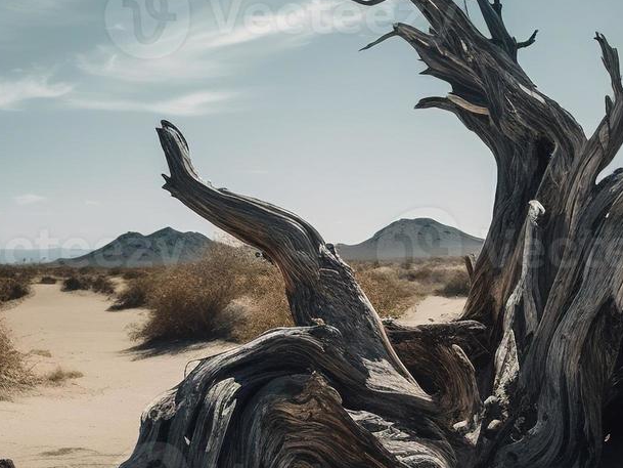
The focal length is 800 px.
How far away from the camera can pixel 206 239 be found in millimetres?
14338

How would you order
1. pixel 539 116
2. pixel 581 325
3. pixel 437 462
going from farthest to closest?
pixel 539 116
pixel 581 325
pixel 437 462

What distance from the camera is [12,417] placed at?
7547 mm

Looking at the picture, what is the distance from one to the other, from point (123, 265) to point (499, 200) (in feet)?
98.9

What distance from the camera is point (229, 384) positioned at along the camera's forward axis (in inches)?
159

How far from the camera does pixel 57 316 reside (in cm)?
1836

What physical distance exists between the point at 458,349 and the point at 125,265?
30469mm

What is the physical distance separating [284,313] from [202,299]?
1989 millimetres

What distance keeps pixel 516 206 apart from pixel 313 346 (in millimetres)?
2648

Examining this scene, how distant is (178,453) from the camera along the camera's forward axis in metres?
3.78

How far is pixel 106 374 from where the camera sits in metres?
11.2

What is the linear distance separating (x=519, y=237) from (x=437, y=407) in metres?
1.96

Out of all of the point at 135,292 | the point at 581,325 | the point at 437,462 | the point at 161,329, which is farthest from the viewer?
the point at 135,292

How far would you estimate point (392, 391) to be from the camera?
4.69m

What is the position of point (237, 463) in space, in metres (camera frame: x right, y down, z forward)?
(-0.35, 1.12, 3.85)

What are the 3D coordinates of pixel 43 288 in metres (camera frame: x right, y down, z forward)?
(-8.21, 1.75, 25.23)

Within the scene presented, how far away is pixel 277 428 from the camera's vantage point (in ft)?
13.0

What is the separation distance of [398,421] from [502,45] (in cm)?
354

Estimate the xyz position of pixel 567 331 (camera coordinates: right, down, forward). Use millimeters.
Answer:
(1634, 625, 4959)

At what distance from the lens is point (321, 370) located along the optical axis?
15.1 ft

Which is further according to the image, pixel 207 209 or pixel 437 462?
pixel 207 209

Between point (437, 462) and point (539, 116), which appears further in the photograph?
point (539, 116)

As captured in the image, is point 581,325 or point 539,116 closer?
point 581,325
